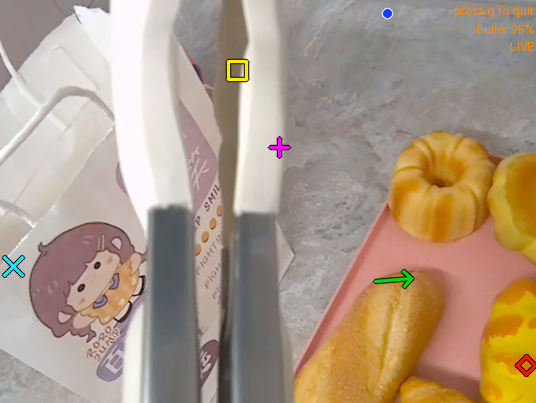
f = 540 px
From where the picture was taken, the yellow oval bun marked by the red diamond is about 39.6 cm away.
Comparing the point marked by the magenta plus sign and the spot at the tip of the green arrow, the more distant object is the spot at the tip of the green arrow.
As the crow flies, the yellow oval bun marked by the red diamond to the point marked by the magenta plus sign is 37.6 cm.
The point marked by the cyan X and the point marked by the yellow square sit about 24.0 cm from each other.
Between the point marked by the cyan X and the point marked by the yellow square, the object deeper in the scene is the point marked by the cyan X.
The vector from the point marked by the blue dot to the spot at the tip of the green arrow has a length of 36.0 cm.
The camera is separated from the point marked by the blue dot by 69.6 cm.
